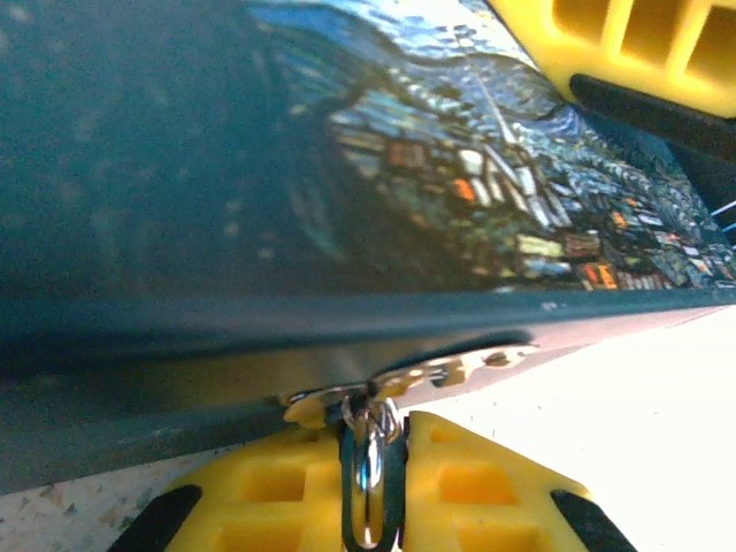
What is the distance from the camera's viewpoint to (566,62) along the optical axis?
0.077 meters

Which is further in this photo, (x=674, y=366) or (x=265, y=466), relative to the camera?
(x=674, y=366)

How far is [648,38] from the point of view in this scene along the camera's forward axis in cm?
6.6

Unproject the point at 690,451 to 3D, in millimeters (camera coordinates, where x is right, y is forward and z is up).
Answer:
(140, 192, -76)

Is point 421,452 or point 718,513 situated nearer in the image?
point 421,452

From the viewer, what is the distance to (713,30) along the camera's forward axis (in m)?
0.063

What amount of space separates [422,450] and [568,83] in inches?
2.73

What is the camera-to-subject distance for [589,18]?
0.071 m

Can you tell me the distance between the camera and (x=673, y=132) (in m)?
0.071

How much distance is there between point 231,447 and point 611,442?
0.141m

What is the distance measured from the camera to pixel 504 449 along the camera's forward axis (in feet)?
0.244

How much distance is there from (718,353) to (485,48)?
0.909ft

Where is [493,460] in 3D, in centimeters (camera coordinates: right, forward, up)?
(2.0, 7.0, -2.9)

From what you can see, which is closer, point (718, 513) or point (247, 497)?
point (247, 497)

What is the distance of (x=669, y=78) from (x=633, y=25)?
0.010 m

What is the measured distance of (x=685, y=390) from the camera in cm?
21.7

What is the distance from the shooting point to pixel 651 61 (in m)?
0.066
